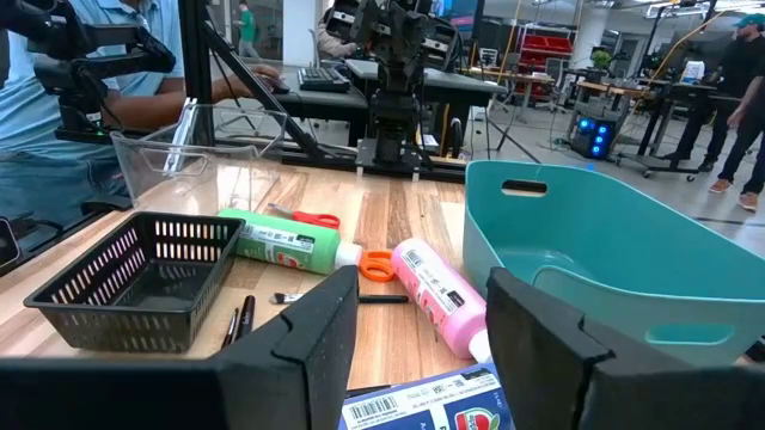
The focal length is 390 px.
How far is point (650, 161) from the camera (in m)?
4.196
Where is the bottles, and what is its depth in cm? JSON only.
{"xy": [436, 293], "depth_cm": 34.4}
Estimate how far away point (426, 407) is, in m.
0.227
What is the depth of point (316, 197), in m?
0.624
